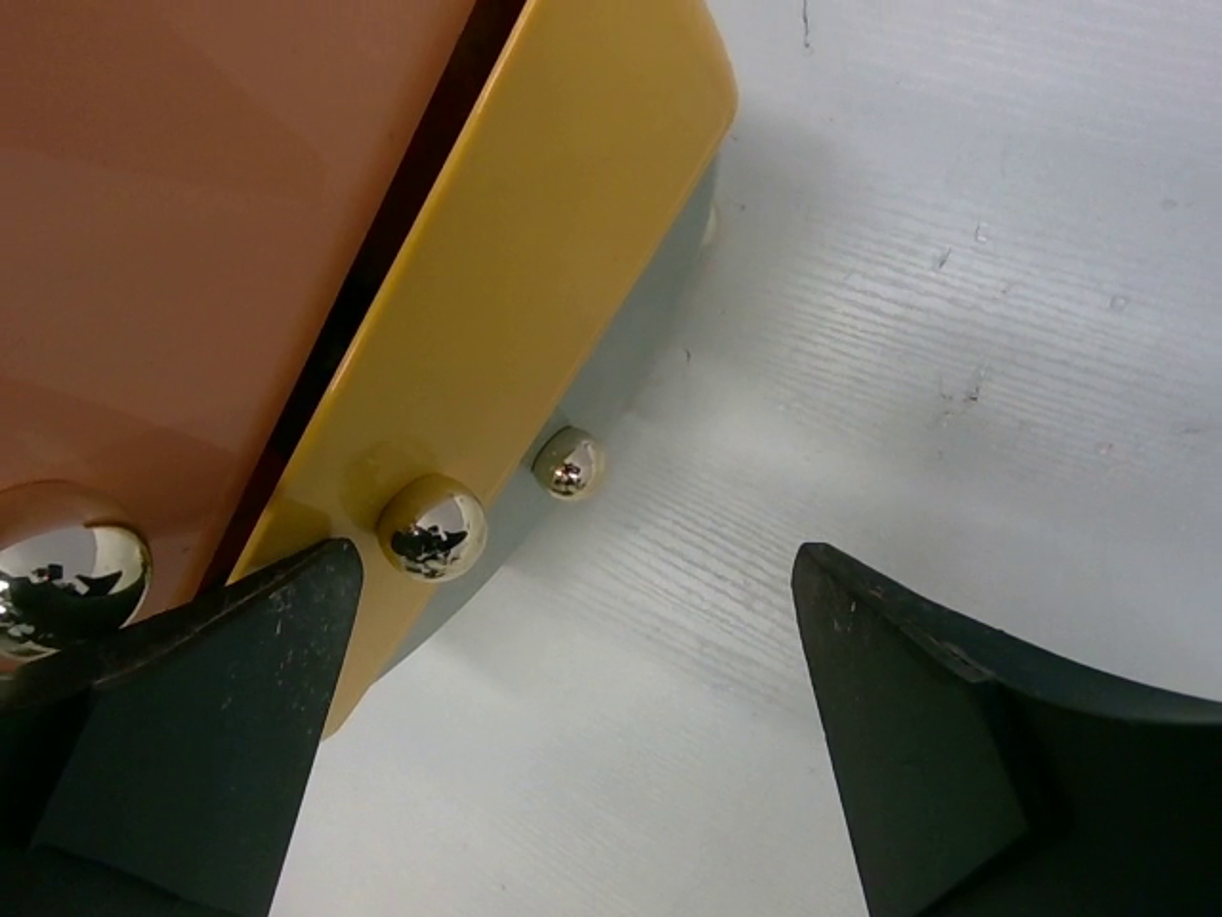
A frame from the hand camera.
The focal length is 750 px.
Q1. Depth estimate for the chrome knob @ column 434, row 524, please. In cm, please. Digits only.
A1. 14.7

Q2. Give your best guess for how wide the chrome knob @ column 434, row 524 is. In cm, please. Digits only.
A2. 2.1

